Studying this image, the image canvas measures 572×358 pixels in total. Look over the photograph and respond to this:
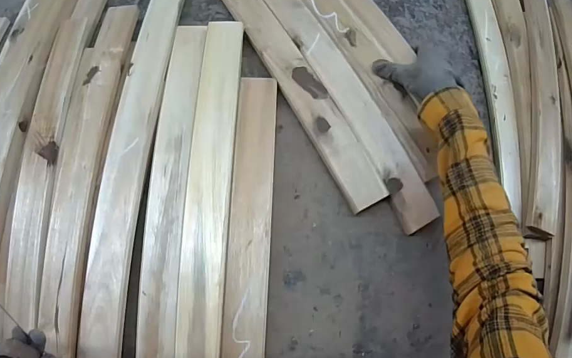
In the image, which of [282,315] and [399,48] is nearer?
[282,315]

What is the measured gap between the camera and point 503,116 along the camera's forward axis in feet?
1.68

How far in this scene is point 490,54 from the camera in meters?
0.54

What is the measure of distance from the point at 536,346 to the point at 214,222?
0.35 m

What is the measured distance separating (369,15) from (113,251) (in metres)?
0.48

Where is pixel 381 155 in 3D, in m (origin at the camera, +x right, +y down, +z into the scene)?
(0.121, -0.030, 0.479)

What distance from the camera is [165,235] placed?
17.00 inches

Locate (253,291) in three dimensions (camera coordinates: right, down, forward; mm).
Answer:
(-36, 127, 422)

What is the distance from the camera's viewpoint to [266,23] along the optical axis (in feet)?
1.70

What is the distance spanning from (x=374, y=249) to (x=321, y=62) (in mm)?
256

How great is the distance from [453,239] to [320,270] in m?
0.16

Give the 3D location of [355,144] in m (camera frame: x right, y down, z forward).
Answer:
(0.088, -0.044, 0.481)

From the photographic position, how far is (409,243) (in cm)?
47.2

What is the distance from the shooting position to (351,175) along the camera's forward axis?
46.9 centimetres

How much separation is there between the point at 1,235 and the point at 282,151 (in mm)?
402

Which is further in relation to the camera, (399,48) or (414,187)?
(399,48)

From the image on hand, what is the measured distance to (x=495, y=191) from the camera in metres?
0.36

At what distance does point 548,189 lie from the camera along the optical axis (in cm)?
44.3

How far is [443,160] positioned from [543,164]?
19.4 centimetres

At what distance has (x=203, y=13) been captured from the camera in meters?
0.55
